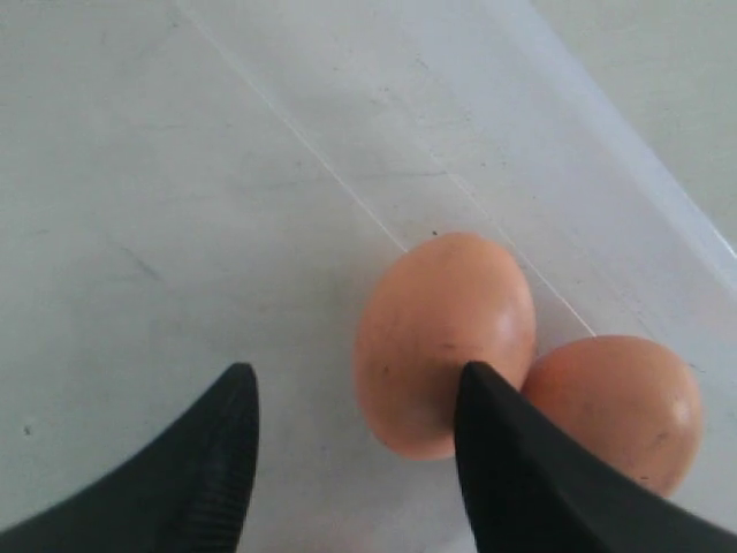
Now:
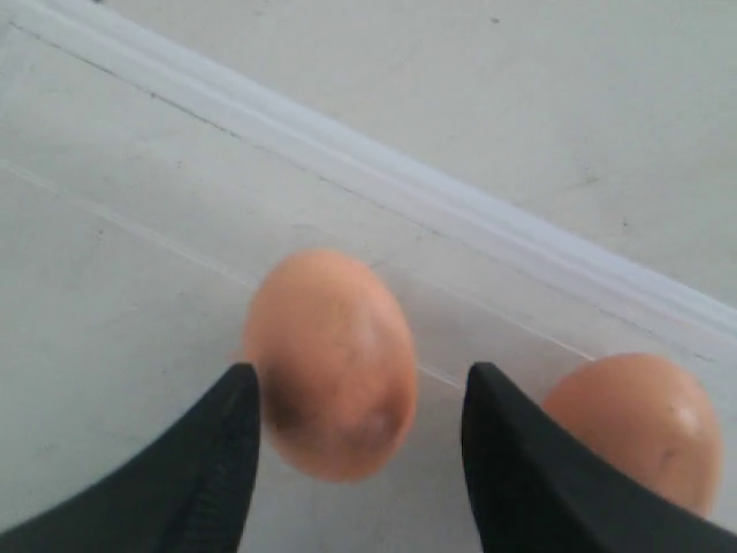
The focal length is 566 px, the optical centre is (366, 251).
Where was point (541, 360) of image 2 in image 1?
[547, 317]
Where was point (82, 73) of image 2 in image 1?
out of view
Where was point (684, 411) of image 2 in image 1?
[679, 401]
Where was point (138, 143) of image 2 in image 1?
out of view
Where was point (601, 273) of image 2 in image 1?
[633, 257]
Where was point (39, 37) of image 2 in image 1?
out of view
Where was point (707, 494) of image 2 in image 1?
[680, 476]
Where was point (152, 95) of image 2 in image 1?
out of view
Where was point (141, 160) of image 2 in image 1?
out of view
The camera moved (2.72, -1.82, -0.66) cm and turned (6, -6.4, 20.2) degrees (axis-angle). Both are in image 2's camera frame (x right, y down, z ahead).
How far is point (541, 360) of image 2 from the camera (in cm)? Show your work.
Match in image 1: (547, 317)
Lens distortion: small
Without the rotation = (547, 317) rotated by (-6, 6.4, -20.2) degrees = (644, 299)
Parallax in x = 644 − 541 = 103 px
Pixels from centre = 644 − 366 = 278 px
Depth = (focal length × move right − pixels from centre × move ahead) ÷ parallax = (566 × 2.72 − 278 × (-0.66)) ÷ 103 = (1539.52 − (-183.48)) ÷ 103 = 1723 ÷ 103 = 16.7 cm
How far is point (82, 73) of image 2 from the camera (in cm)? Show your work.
Match in image 1: out of view, so can't triangulate
Depth by eye ≈ 17.9 cm
